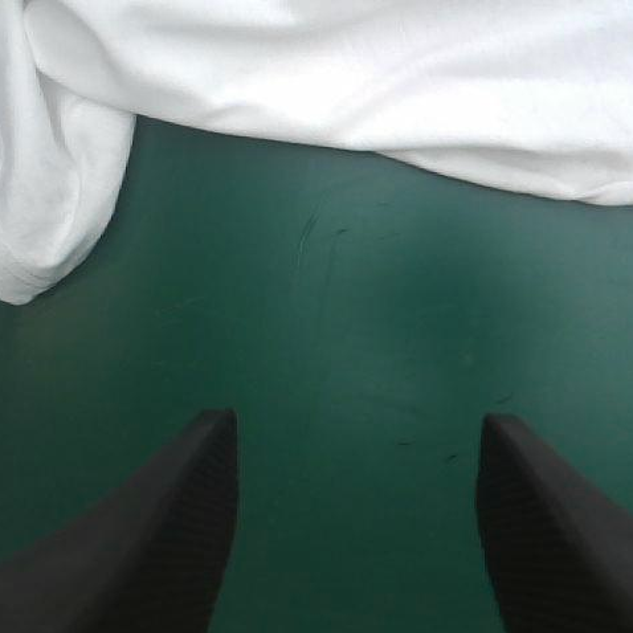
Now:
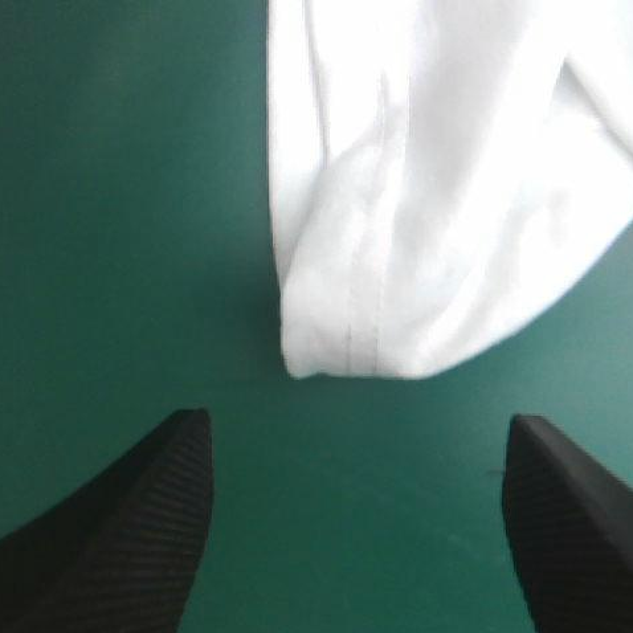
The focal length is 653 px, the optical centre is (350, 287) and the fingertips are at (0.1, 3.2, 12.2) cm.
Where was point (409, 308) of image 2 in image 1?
[17, 228]
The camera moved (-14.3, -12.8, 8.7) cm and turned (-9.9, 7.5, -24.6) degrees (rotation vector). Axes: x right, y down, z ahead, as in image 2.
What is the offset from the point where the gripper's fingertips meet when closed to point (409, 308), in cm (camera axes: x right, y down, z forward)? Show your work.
In image 1: (17, 228)
Lens distortion: small
With the camera's turn undone = (17, 228) rotated by (9.9, -7.5, 24.6) degrees = (-28, -68)
Parallax in x = -28 - 409 = -437 px
Pixels from centre = -28 - 350 = -378 px
Depth = (focal length · move right - pixels from centre · move ahead) / parallax = (653 · (-14.3) - (-378) · 8.7) / (-437) = (-9337.9 - (-3288.6)) / (-437) = -6049.3 / (-437) = 13.8 cm
Right of the camera = (x - centre x) · depth / focal length = (409 - 350) · 13.8 / 653 = 1.2 cm
Down from the camera = (y - centre y) · depth / focal length = (308 - 287) · 13.8 / 653 = 0.4 cm
Offset = (right, down, depth) - fingertips = (1.2, 0.4, 13.8) - (0.1, 3.2, 12.2) = (1.1, -2.8, 1.6) cm
If I closed now, would that point be between the fingertips? no
